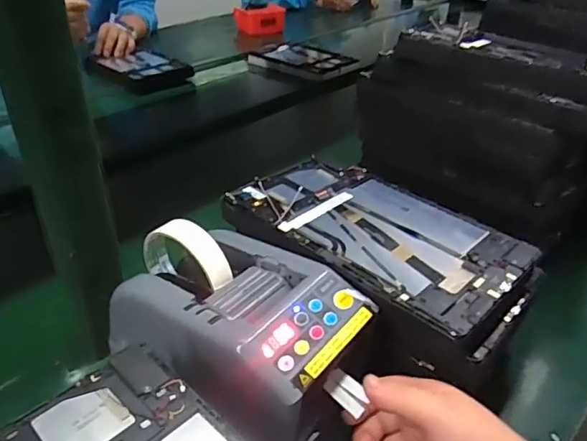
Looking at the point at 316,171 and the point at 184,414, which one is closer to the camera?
the point at 184,414

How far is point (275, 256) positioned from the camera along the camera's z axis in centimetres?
40.9

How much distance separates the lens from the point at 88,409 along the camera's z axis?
290 mm

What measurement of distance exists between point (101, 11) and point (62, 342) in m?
1.341

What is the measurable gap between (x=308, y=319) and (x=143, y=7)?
4.775ft

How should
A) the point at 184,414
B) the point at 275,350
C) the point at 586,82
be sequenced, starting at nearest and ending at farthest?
the point at 184,414 → the point at 275,350 → the point at 586,82

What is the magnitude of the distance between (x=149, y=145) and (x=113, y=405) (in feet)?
6.729

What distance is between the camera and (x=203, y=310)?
356mm

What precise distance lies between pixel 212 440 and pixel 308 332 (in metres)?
0.099

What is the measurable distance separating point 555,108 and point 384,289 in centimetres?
29.8

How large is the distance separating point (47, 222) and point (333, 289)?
238mm

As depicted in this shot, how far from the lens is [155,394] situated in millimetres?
296

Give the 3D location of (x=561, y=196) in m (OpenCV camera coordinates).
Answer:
(0.310, -0.028, 0.599)

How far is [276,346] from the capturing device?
0.333m

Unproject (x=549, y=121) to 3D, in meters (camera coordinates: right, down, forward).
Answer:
(0.263, -0.102, 0.533)

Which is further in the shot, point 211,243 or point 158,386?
point 211,243

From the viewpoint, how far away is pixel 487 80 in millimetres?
547

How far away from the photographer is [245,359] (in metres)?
0.330

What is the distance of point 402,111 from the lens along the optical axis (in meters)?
0.622

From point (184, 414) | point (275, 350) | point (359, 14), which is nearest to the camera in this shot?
point (184, 414)

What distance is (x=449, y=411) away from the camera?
314 mm

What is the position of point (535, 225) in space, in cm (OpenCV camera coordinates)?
(28.0, 0.6, 59.8)

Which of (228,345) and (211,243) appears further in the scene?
(211,243)
